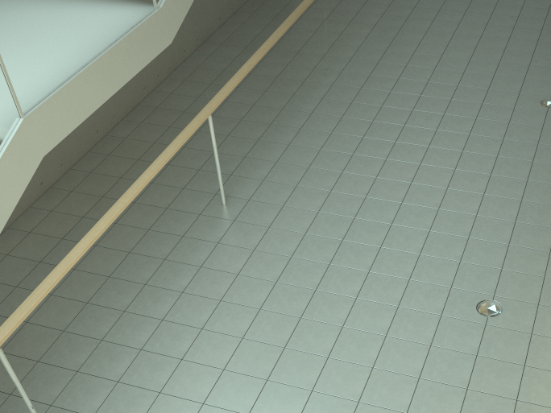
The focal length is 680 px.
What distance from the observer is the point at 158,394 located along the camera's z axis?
14.7ft

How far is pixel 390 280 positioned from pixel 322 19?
5.06 m

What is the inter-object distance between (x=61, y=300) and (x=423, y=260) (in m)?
2.81

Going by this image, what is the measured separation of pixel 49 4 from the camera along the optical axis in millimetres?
4246

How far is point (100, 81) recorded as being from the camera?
4675 mm

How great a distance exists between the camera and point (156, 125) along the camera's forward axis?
7.56m

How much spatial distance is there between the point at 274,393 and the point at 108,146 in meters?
3.73

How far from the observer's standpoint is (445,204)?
19.7 feet

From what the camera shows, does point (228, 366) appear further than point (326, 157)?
No

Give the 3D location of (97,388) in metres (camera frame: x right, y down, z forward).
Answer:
(-1.21, 1.20, 4.57)

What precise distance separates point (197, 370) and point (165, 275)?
1.10 metres

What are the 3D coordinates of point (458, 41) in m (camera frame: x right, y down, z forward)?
(2.14, -1.84, 8.69)

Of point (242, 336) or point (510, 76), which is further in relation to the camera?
point (510, 76)

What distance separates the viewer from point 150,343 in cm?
489

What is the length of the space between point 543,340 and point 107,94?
328 centimetres

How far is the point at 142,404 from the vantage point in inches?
174

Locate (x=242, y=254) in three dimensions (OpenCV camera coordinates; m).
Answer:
(-0.27, 0.38, 5.66)

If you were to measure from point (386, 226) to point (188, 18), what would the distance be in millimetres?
4122

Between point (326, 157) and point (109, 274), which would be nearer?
point (109, 274)

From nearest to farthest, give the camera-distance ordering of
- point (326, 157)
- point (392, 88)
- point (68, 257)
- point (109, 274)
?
point (68, 257) → point (109, 274) → point (326, 157) → point (392, 88)

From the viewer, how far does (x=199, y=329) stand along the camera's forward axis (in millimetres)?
4968

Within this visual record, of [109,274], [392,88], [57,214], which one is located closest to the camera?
[109,274]

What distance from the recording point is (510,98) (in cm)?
748
